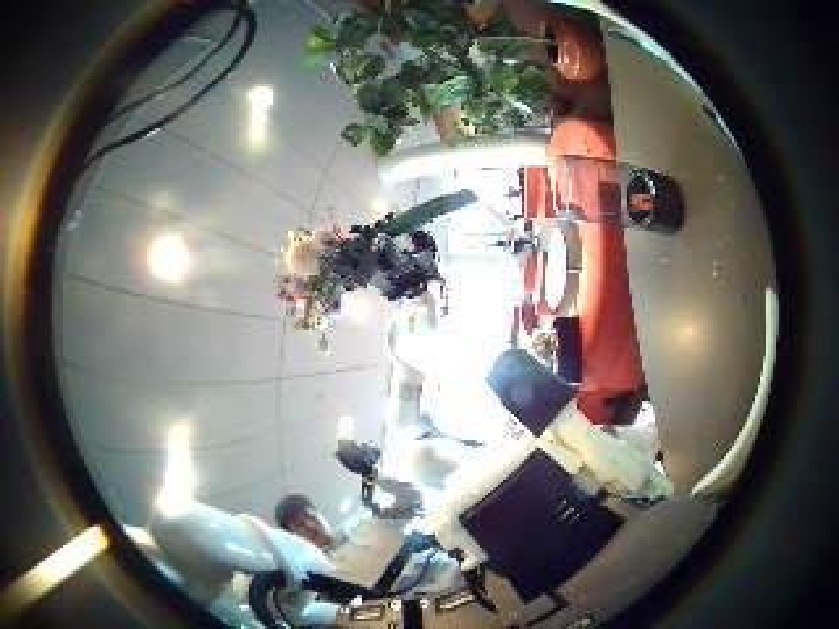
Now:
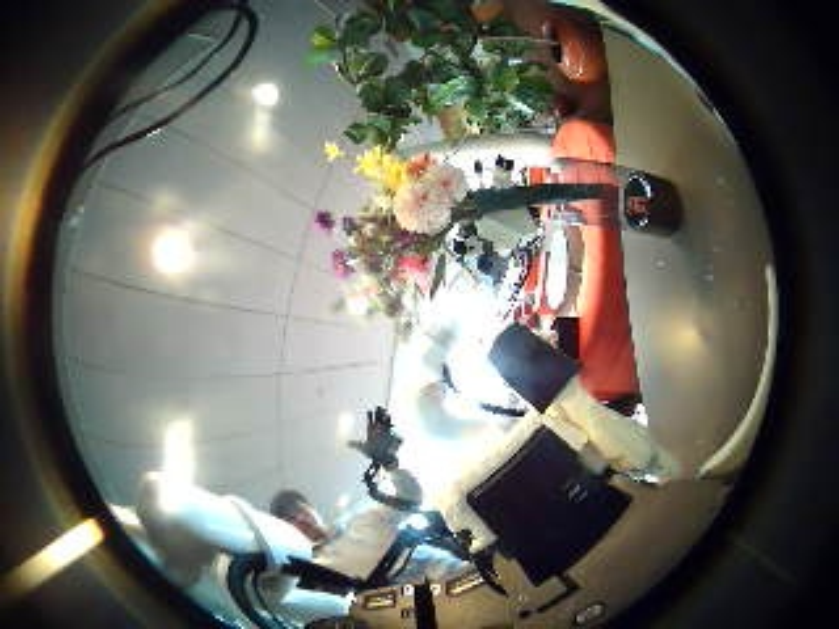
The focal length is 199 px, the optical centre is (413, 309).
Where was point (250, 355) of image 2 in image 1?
[249, 359]
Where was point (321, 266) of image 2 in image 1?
hidden
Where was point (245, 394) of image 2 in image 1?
[245, 399]
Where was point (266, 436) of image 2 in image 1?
[267, 440]
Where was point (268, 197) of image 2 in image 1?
[266, 200]
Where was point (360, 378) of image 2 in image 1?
[360, 380]
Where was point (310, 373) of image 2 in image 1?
[310, 376]
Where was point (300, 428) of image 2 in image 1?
[301, 432]
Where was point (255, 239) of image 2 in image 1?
[253, 242]
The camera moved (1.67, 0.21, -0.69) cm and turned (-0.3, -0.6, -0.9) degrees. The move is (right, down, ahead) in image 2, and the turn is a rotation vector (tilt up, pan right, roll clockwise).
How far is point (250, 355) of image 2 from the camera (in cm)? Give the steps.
In image 1: (249, 359)
Lens distortion: too large to triangulate
Depth ≈ 140.2 cm
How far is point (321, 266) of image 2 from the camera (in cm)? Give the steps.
In image 1: hidden, so can't triangulate
Depth ≈ 209.0 cm
